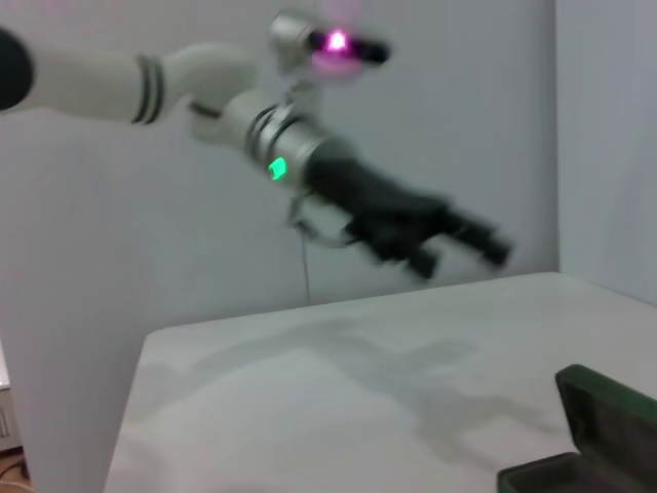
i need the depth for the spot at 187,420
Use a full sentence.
The depth of the spot at 187,420 is 550mm.

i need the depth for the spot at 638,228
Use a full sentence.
The depth of the spot at 638,228 is 755mm.

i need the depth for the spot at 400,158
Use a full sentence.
The depth of the spot at 400,158 is 842mm.

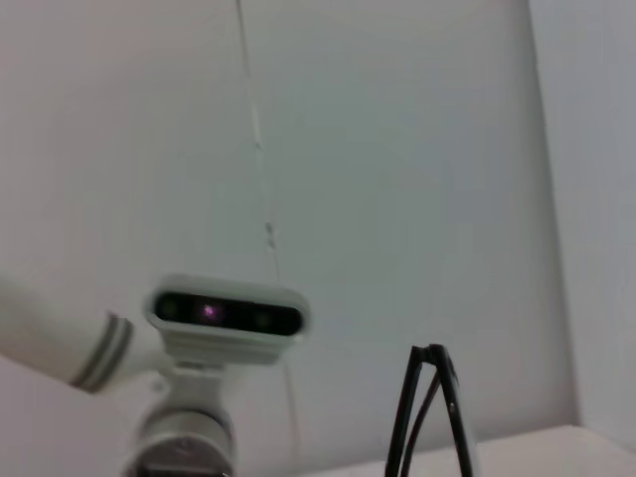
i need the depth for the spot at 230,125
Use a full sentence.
The depth of the spot at 230,125 is 693mm.

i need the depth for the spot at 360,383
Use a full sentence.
The depth of the spot at 360,383 is 747mm.

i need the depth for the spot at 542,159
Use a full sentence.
The depth of the spot at 542,159 is 778mm.

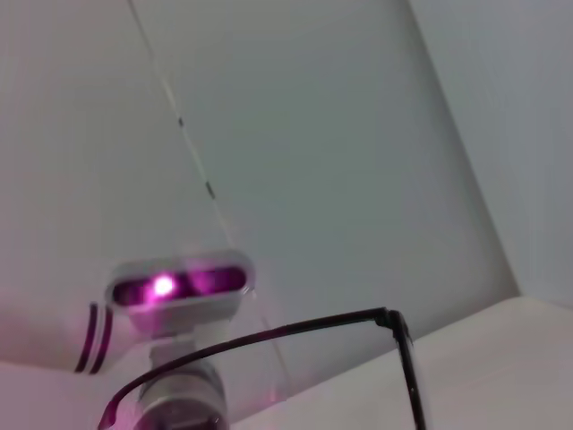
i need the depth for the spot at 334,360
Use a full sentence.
The depth of the spot at 334,360 is 794mm.

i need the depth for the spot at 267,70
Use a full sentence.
The depth of the spot at 267,70 is 728mm.

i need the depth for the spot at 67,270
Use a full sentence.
The depth of the spot at 67,270 is 690mm.

